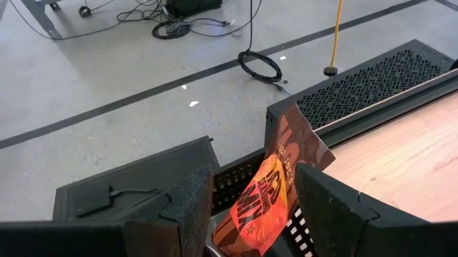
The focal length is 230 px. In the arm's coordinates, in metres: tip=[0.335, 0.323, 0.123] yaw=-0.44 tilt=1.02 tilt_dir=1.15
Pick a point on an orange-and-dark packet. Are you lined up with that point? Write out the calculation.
Orange-and-dark packet: at (247, 232)
Going straight down, the gripper lands at: (248, 217)
Offset right in the image ≈ -0.002 m
Offset up in the image ≈ -0.010 m
Image right, in the arm's axes = (cos(yaw), sin(yaw)) = (cos(-0.44), sin(-0.44)) = (0.905, -0.426)
Image up, in the arm's axes = (-sin(yaw), cos(yaw)) = (0.426, 0.905)
Move = offset right × image right + offset up × image up = -0.002 × (0.905, -0.426) + (-0.010) × (0.426, 0.905) = (-0.006, -0.008) m
Target = tip + move = (0.335, 0.323) + (-0.006, -0.008) = (0.329, 0.315) m
Distance to move = √((-0.006)² + (-0.008)²) = 0.010 m
Lined up (within 0.02 m)? 0.010 < 0.02, so yes
